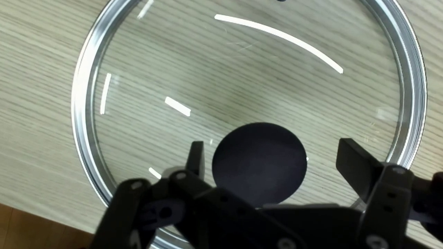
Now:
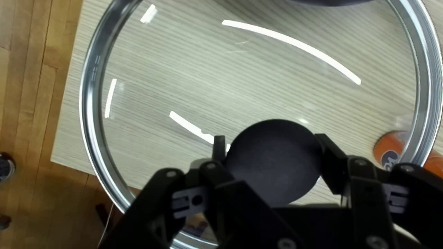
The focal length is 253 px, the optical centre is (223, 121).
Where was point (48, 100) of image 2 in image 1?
hidden
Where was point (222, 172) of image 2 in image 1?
on the gripper
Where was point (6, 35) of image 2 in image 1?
out of view
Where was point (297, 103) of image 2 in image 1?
[331, 95]
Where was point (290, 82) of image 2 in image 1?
[320, 61]
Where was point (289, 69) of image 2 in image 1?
[318, 39]
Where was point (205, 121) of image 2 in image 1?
[189, 125]
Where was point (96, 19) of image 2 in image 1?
out of view
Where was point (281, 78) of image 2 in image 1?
[306, 54]
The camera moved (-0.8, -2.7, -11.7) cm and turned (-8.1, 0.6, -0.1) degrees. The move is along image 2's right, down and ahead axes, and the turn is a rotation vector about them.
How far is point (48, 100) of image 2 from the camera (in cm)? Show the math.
Match in image 1: hidden, so can't triangulate
Estimated depth ≈ 107.6 cm
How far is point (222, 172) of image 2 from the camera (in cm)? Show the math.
Match in image 1: it moves with the camera, so can't triangulate
Estimated depth ≈ 11.4 cm
